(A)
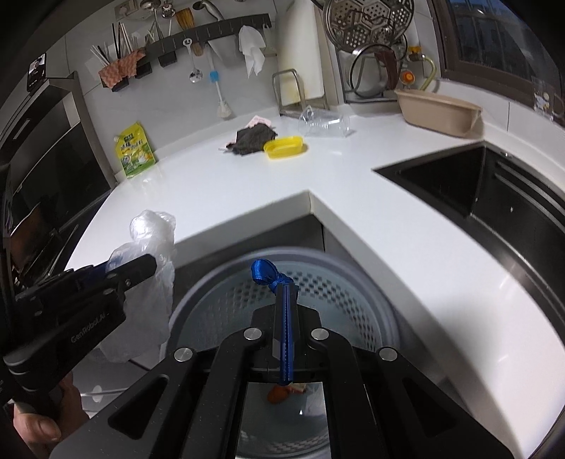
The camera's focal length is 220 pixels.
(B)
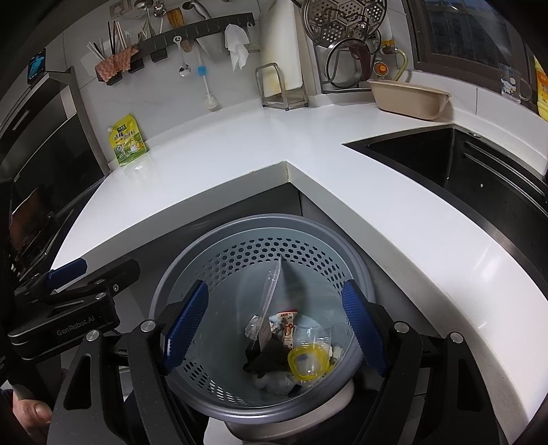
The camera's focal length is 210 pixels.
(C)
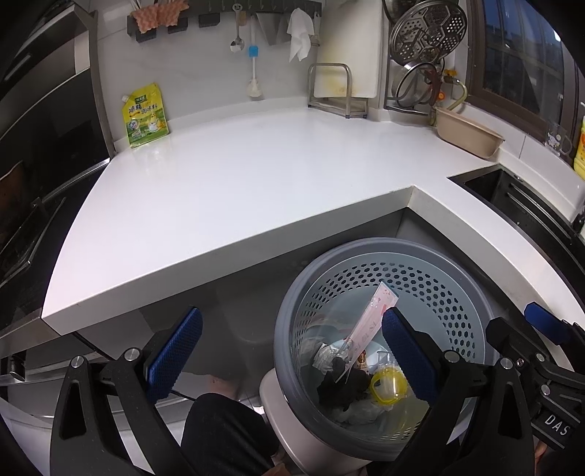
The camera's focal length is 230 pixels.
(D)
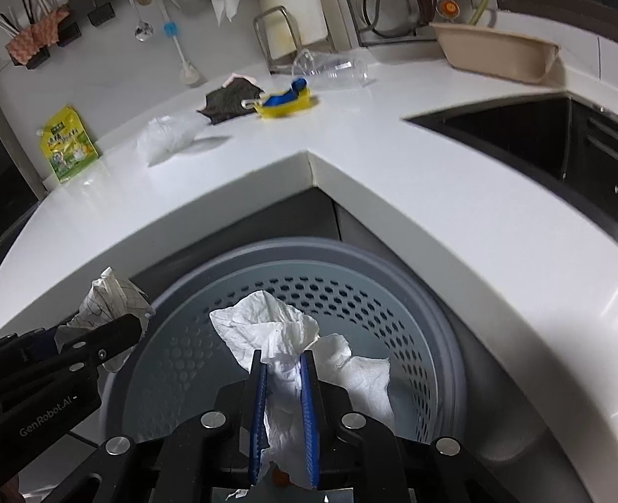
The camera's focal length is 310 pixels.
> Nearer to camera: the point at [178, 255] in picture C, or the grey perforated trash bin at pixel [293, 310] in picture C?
The point at [178, 255] in picture C
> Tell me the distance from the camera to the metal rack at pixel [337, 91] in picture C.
0.550 m
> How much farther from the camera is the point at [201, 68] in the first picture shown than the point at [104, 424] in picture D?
0.354 m
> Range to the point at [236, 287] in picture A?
0.309 m
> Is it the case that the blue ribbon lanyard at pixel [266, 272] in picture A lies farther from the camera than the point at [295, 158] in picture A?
No
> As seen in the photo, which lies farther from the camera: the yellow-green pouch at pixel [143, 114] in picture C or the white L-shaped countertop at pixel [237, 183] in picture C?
The yellow-green pouch
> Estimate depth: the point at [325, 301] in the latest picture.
0.291 m
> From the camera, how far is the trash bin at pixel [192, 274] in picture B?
0.298 m
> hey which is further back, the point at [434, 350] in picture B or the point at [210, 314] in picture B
The point at [210, 314] in picture B
